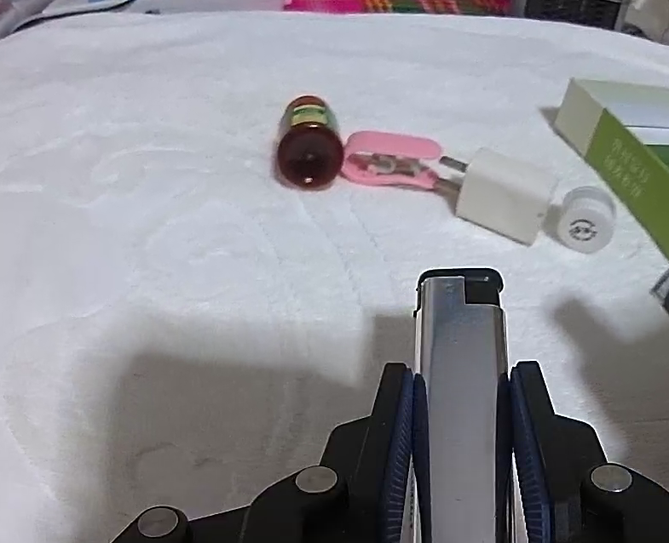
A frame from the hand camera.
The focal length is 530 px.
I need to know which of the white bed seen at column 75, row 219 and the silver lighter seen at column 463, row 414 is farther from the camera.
The white bed.
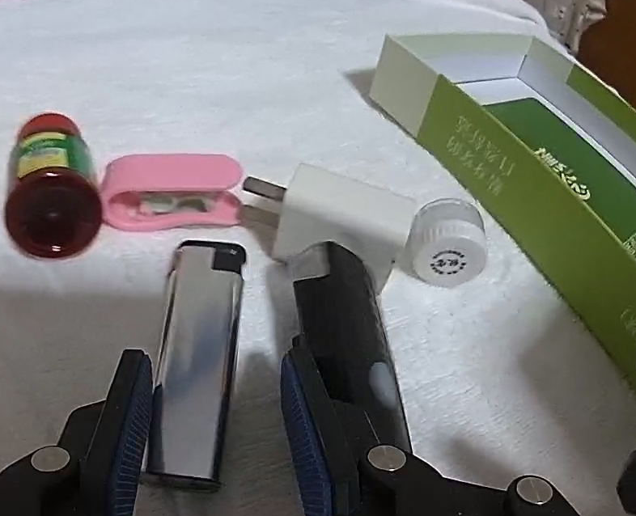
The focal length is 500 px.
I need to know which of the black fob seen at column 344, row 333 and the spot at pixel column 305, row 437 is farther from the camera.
The black fob seen at column 344, row 333.
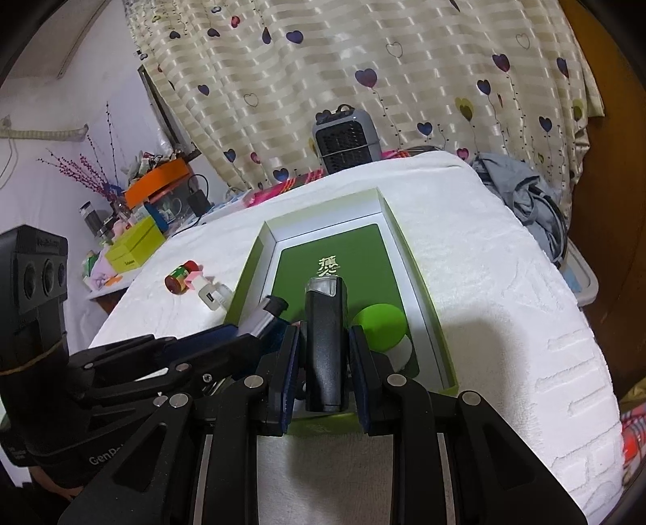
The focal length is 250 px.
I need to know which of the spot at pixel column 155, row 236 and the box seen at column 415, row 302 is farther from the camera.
The spot at pixel column 155, row 236.
